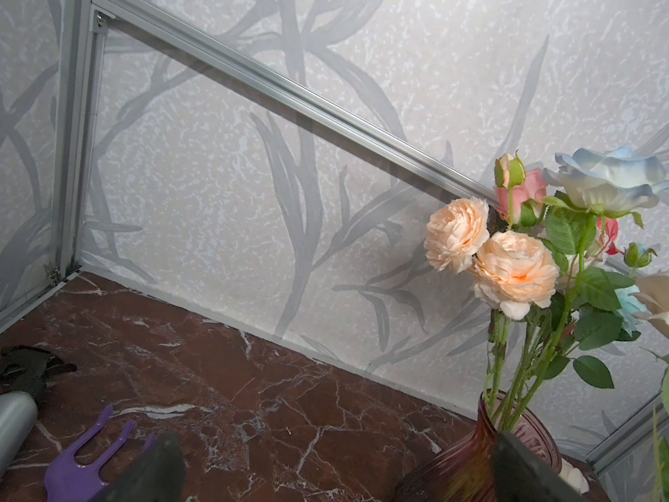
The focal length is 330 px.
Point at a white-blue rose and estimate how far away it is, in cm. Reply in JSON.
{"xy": [614, 182], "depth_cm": 27.0}
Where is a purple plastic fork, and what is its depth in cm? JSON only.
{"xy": [71, 481], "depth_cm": 33.6}
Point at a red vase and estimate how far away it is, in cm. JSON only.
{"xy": [445, 497], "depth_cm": 41.3}
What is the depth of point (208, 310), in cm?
61.7
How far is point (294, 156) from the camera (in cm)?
52.5
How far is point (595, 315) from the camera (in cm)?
37.6
